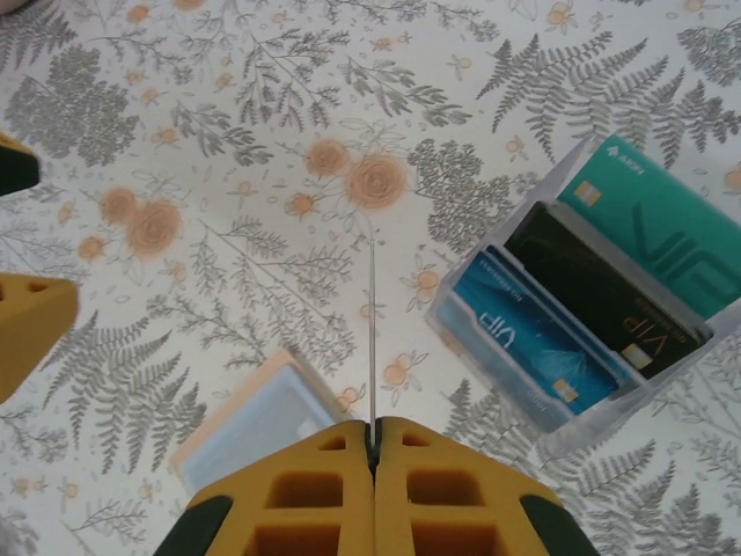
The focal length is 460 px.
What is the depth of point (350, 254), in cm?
30.0
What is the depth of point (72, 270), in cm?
35.2
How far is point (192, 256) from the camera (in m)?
0.329
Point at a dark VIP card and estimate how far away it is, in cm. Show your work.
Pixel: (633, 327)
Edge pixels: (519, 225), (677, 359)
Span in the image = sqrt((677 - 519)^2 + (359 - 225)^2) = 207 px
Physical span ≈ 9.0 cm
Distance from the camera = focal length * physical span / span in the image = 460 * 9.0 / 207 = 20.0 cm
